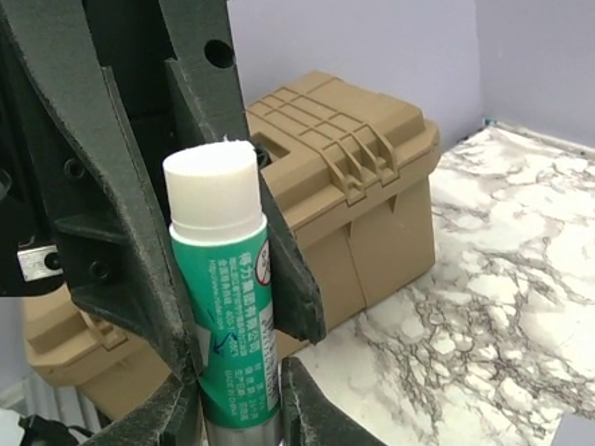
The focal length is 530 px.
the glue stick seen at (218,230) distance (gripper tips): 6.1 centimeters.
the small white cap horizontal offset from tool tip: Left: 0.4 centimeters.
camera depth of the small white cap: 9.2 centimeters.
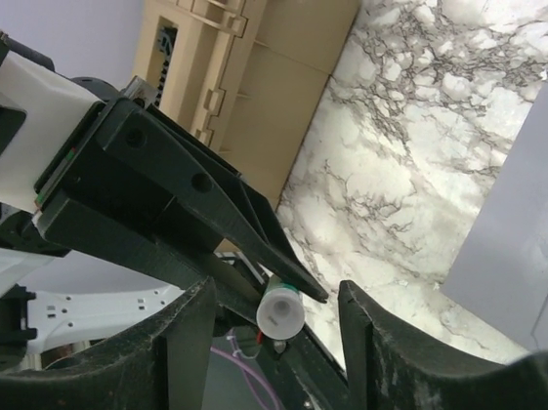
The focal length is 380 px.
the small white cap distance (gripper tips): 2.1 centimeters.
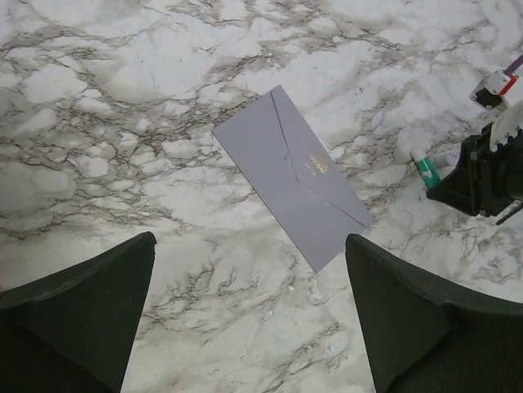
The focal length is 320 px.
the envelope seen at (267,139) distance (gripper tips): 27.2 centimeters.
